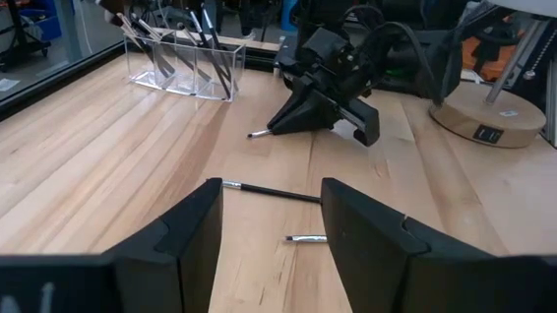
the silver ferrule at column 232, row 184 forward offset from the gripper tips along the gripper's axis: 19.8 centimetres
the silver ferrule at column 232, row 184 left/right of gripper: left
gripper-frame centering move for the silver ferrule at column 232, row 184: left 2.3 centimetres, then down 10.2 centimetres
